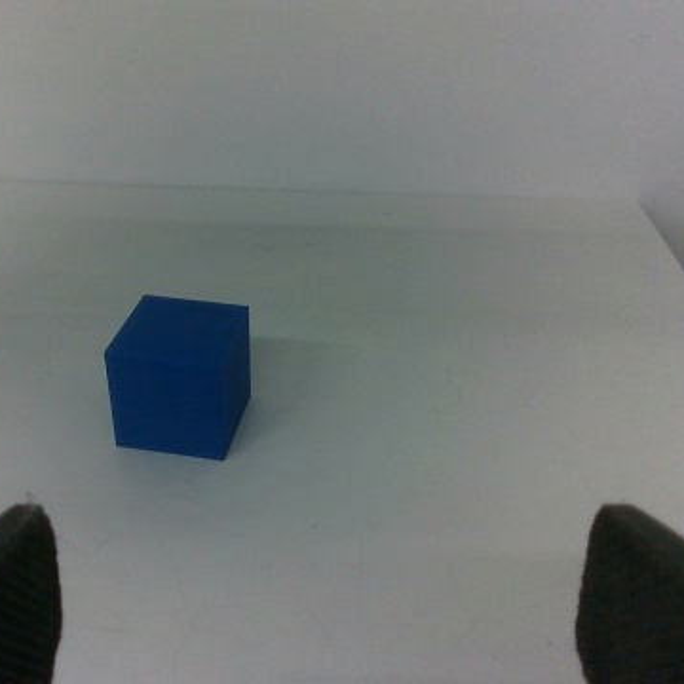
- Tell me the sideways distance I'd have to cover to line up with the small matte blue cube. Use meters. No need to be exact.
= left by 0.05
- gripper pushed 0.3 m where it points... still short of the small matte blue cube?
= Nope.
